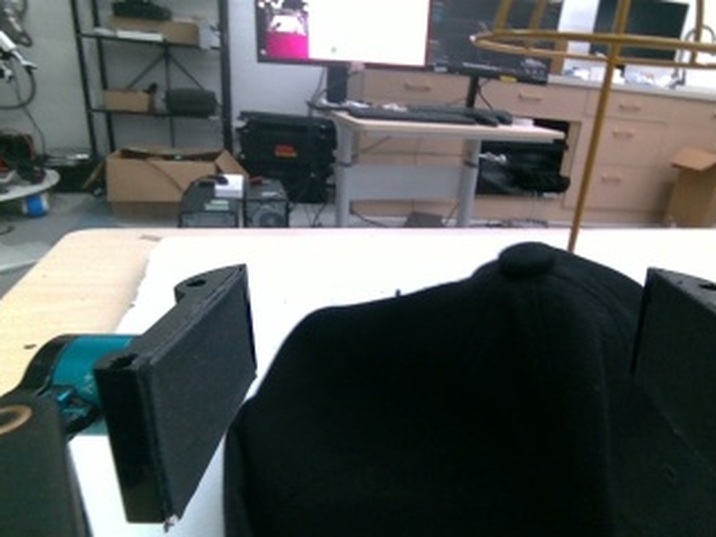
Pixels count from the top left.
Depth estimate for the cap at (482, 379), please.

about 13.2 centimetres

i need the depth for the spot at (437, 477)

about 13.5 centimetres

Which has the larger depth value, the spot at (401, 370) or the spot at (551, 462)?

the spot at (401, 370)

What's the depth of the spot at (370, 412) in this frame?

about 15.5 centimetres

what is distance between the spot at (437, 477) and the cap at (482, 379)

about 3.1 centimetres

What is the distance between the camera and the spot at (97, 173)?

about 262.4 centimetres

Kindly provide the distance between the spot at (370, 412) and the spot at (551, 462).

about 5.9 centimetres

